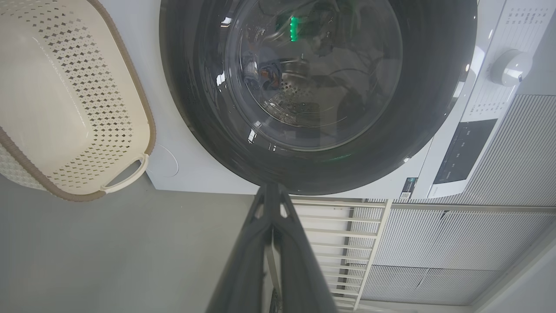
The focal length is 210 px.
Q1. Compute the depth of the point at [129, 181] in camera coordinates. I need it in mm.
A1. 351 mm

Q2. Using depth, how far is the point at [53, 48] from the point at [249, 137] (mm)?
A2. 360 mm

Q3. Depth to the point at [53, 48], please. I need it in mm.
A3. 323 mm

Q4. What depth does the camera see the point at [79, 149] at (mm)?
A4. 389 mm

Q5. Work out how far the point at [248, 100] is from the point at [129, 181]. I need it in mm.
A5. 254 mm

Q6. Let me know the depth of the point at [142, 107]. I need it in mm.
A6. 394 mm

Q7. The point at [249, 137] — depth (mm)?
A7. 401 mm

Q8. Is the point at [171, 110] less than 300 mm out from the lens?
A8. no

